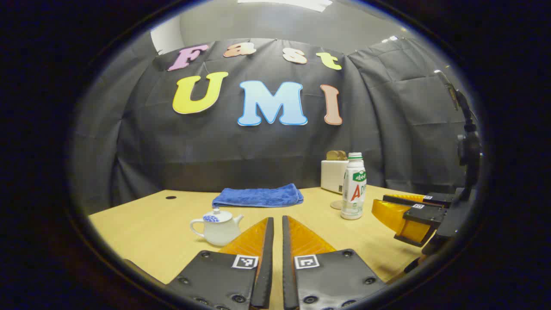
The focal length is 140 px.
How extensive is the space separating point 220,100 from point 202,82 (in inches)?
8.91

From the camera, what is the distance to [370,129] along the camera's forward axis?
72.2cm

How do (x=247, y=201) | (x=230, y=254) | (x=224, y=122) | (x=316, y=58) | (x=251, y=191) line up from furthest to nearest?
1. (x=316, y=58)
2. (x=224, y=122)
3. (x=251, y=191)
4. (x=247, y=201)
5. (x=230, y=254)

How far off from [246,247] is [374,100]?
3.457 feet

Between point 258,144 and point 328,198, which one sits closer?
point 328,198

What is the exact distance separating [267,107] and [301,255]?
2.453 ft

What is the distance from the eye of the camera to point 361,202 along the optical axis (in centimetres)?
29.6

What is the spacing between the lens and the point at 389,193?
44.0 centimetres

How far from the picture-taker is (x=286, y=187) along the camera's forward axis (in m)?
0.635

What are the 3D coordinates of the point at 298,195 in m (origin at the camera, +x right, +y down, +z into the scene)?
(0.089, 0.176, 0.550)

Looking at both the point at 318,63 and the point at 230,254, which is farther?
the point at 318,63

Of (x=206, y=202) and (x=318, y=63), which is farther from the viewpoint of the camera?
(x=318, y=63)

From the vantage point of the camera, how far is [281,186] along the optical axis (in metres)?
0.718

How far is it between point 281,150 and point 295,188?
239 mm

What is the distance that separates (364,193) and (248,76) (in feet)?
2.895

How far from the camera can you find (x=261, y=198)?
1.682 feet

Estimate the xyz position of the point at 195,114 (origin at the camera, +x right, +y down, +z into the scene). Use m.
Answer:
(-0.462, -0.285, 0.648)

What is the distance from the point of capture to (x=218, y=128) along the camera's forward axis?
2.197 feet

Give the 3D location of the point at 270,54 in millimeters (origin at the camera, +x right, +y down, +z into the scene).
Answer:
(-45, -855, 718)

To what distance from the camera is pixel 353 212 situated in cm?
30.0

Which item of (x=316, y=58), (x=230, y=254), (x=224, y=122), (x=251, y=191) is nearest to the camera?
(x=230, y=254)

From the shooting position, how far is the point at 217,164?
26.32 inches

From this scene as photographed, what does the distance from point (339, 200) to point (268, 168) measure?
39.0 centimetres
